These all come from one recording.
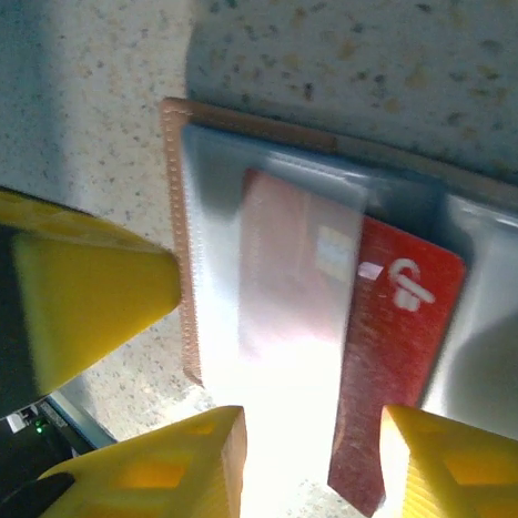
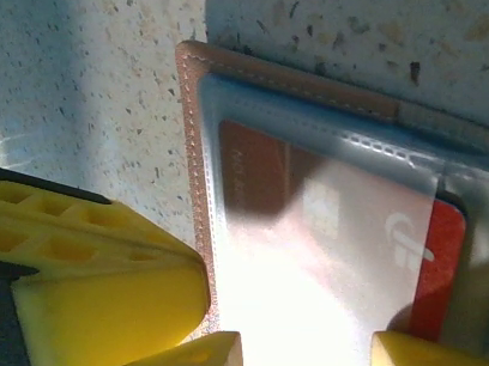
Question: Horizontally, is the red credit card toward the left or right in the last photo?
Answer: right

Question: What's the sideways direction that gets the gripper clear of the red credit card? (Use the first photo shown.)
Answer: left

